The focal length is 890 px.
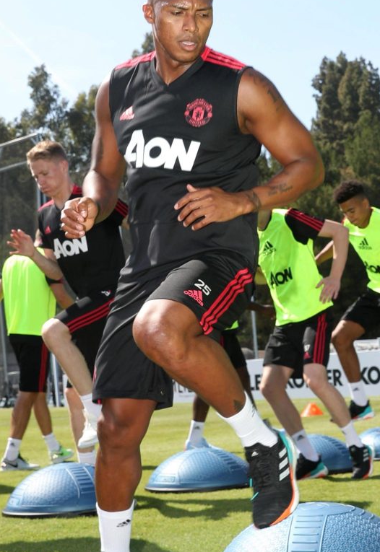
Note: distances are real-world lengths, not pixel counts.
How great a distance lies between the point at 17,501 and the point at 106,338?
9.23ft

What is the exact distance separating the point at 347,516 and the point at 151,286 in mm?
1191

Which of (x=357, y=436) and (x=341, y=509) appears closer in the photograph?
(x=341, y=509)

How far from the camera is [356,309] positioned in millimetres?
9740

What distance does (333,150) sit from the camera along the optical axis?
55192 mm

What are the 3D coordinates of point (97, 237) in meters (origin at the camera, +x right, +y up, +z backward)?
(-0.70, 0.29, -6.80)

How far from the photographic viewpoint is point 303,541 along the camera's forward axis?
3.34m

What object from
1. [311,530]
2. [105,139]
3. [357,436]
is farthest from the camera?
[357,436]

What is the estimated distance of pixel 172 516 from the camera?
19.1ft

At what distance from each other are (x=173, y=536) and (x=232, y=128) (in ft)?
8.48

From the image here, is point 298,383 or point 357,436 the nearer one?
point 357,436

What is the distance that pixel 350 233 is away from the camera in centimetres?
981

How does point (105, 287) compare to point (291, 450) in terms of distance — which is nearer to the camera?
point (291, 450)

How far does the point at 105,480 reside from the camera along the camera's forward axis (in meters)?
3.74

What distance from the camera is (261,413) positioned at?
634 inches

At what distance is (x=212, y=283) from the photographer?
346 cm

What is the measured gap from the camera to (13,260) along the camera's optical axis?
31.5 ft

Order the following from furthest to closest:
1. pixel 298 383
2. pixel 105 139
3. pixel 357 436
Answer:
pixel 298 383 → pixel 357 436 → pixel 105 139

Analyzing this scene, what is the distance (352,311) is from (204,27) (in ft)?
21.4

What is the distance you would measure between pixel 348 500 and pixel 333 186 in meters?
44.9

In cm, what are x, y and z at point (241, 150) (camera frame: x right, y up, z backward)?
(22, 53, -373)

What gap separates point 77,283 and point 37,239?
1.96 feet

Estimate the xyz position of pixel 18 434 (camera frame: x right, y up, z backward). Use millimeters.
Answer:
(-1711, -1585, -8874)
